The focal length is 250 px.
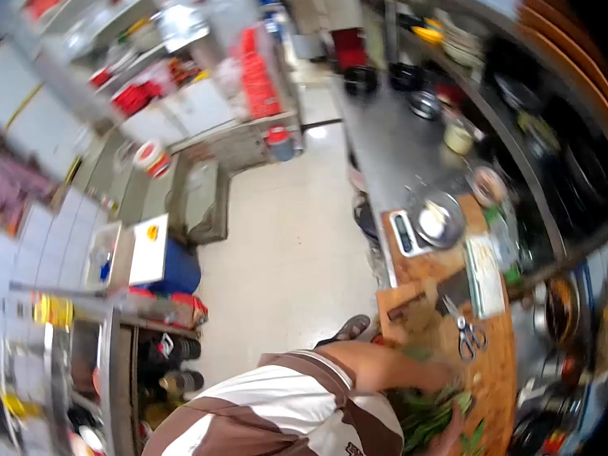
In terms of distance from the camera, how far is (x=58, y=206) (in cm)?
85.6

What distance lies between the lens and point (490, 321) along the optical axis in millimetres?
505

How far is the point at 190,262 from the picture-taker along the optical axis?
1.622 m

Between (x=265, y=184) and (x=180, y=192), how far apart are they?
631mm

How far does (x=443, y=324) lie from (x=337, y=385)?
1.401 ft

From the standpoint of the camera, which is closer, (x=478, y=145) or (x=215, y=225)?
(x=478, y=145)

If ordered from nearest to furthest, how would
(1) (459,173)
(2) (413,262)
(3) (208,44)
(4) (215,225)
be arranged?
(2) (413,262) → (1) (459,173) → (3) (208,44) → (4) (215,225)

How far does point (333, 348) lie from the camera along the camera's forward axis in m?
0.306

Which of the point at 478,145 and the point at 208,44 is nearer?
the point at 478,145

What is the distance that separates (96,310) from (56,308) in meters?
0.287

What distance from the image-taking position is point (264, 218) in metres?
1.666

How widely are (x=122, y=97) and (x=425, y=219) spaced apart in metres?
1.709

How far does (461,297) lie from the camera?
0.543 metres

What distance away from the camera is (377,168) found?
779mm

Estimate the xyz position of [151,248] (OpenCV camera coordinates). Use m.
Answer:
(-0.828, 0.108, 1.172)

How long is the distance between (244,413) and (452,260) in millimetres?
643

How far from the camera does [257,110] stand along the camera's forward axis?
4.819ft

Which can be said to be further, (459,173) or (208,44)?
(208,44)

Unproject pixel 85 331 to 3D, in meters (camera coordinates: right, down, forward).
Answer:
(-1.110, 0.542, 0.815)

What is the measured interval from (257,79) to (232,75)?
0.155 metres

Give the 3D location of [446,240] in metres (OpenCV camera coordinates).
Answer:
(0.398, 0.031, 0.603)

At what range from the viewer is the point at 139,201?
1447mm

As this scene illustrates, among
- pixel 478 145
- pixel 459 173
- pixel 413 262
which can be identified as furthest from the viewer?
pixel 478 145
